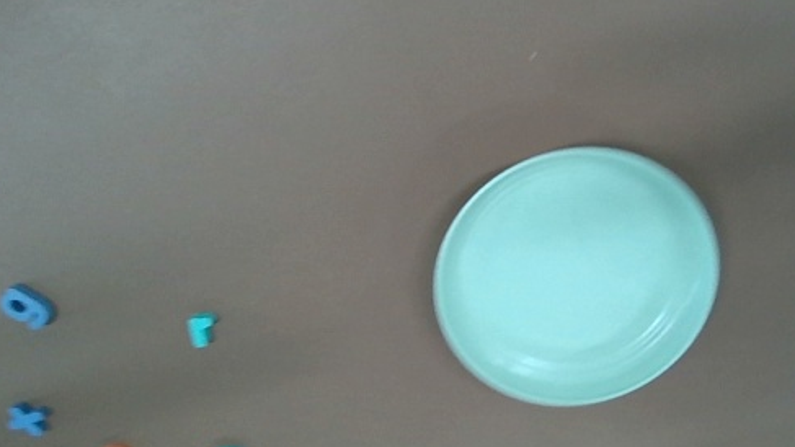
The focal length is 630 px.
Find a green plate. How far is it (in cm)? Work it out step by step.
Pixel: (578, 263)
Endpoints: (476, 376), (676, 177)
Apparent span = sqrt((676 - 476)^2 + (376 - 177)^2) = 282 px
True span: about 20.1 cm
Depth = focal length * true span / apparent span = 630 * 20.1 / 282 = 44.9 cm
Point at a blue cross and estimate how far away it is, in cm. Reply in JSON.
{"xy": [26, 418], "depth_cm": 49.9}
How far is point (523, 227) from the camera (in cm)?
44.9
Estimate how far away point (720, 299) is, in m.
0.48
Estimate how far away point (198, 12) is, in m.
0.39
